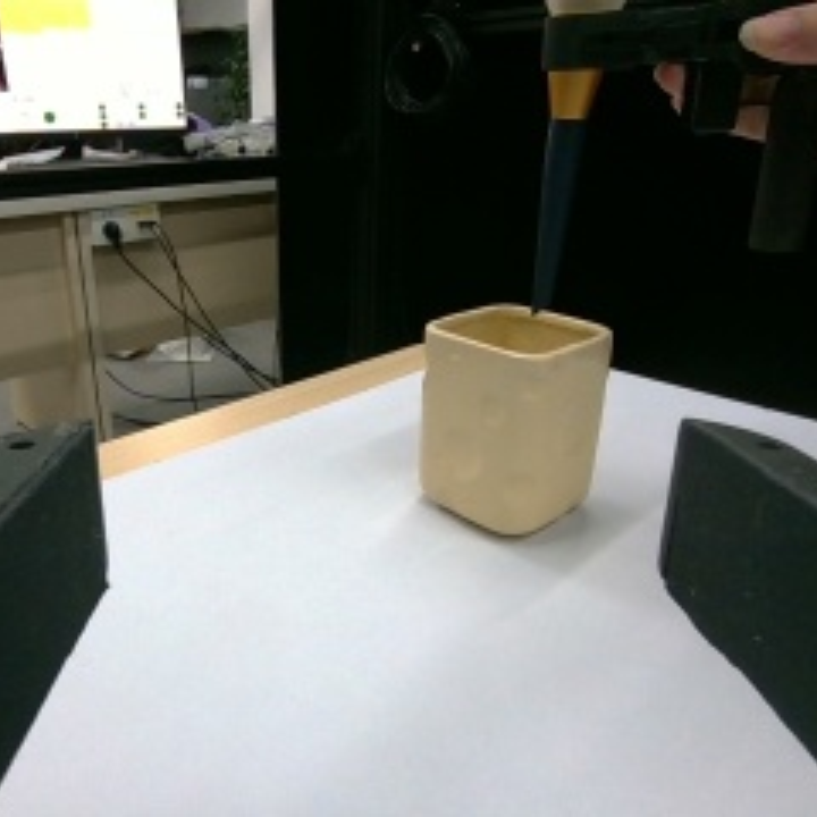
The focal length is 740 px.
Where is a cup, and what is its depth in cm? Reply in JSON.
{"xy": [515, 382], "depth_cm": 37.3}
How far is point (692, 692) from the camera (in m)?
0.305
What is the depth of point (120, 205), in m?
1.621
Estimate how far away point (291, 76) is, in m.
1.387
